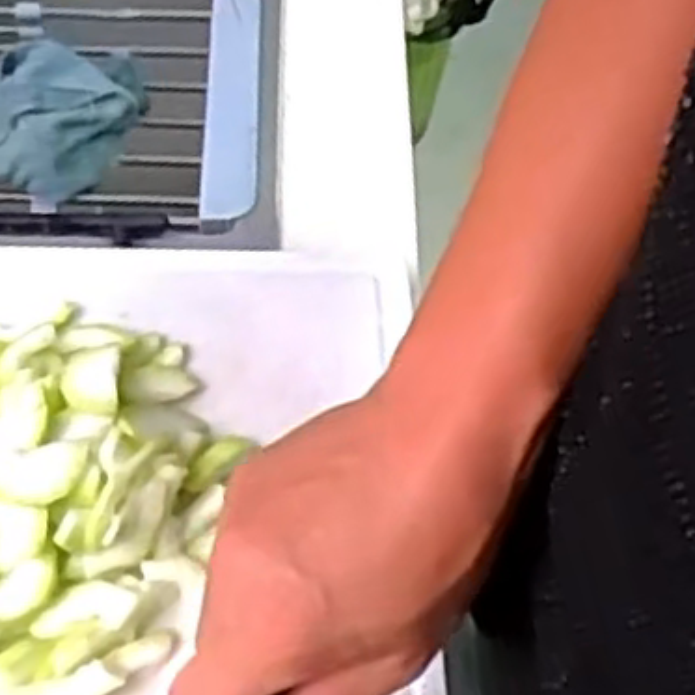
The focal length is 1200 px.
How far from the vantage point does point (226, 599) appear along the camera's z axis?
14.14 inches

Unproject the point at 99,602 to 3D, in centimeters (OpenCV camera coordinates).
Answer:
(-10.4, 10.7, 50.5)

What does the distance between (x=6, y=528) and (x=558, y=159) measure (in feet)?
0.93

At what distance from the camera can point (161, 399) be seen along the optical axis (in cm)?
56.5

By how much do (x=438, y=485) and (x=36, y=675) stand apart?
0.22 m

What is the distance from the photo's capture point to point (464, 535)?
35.7cm

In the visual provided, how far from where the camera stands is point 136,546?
1.695 ft

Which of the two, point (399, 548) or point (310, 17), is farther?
point (310, 17)

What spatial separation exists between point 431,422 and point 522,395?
2.8 cm

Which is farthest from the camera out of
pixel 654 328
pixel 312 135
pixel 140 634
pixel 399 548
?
pixel 312 135

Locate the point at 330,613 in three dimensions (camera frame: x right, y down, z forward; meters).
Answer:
(-0.006, 0.075, 0.349)

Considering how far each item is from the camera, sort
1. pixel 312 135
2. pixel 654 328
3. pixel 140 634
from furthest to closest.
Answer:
pixel 312 135
pixel 140 634
pixel 654 328

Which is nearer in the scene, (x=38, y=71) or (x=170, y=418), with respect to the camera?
(x=170, y=418)

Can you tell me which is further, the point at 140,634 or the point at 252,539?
the point at 140,634

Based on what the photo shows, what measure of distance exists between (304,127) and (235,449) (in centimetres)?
23.9

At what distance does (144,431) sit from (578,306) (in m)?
0.25

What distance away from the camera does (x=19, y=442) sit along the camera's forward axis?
51.4cm

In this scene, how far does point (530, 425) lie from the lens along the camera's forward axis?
0.36 metres

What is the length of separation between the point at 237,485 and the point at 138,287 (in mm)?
251

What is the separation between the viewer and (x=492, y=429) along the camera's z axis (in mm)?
360

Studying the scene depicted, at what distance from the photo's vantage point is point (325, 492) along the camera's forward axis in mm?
364

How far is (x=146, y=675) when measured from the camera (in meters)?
0.51

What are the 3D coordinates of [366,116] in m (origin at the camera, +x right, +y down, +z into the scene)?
(0.011, -0.139, 0.722)
